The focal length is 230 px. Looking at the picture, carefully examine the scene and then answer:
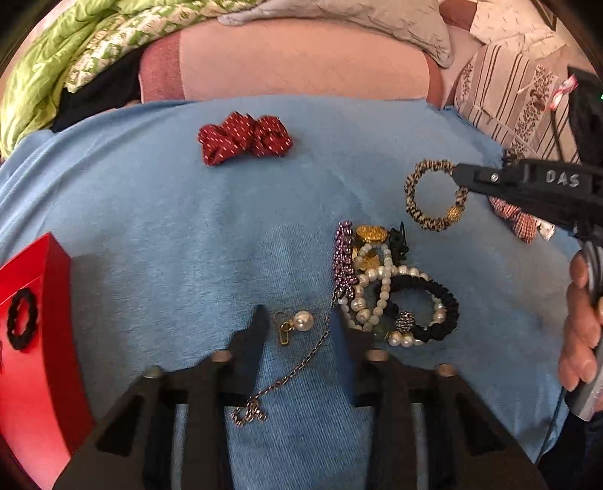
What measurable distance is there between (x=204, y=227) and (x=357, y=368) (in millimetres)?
141

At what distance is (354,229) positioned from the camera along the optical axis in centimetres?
17.9

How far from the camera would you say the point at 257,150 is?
0.208 metres

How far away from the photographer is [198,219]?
0.165m

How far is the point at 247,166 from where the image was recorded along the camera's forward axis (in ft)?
0.690

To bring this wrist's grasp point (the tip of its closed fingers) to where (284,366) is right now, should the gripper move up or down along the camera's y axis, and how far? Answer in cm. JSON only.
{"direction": "down", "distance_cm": 2.7}

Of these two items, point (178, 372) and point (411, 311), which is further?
point (411, 311)

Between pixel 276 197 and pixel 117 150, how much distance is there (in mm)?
248

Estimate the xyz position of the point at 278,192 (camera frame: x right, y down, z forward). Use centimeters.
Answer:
(-1.8, -5.0, 19.3)

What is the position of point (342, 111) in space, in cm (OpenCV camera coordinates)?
(7.3, -23.8, 33.7)

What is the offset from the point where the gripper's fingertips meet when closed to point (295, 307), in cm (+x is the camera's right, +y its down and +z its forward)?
(-0.3, -0.2, 0.5)

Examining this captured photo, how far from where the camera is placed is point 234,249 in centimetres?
15.5

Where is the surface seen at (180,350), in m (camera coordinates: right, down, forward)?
(-0.068, 0.056, 0.110)

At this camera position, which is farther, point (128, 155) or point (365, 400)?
point (128, 155)

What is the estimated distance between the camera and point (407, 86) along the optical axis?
448 mm

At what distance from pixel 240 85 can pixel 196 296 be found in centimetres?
42.8

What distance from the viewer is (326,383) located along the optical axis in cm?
11.0

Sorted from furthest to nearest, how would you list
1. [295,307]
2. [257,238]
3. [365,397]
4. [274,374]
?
[257,238] → [295,307] → [274,374] → [365,397]

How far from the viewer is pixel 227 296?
0.134m

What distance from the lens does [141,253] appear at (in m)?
0.142

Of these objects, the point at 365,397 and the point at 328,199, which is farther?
the point at 328,199

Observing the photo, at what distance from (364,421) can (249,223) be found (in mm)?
153

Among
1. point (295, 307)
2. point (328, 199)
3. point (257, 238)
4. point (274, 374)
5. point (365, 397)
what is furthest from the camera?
point (328, 199)

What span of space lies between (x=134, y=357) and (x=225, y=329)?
0.063 m

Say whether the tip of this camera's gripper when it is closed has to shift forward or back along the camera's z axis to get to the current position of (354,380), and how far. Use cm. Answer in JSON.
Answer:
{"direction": "back", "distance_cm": 6.3}

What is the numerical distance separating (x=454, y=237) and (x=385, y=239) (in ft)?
0.300

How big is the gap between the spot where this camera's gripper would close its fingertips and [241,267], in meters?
0.048
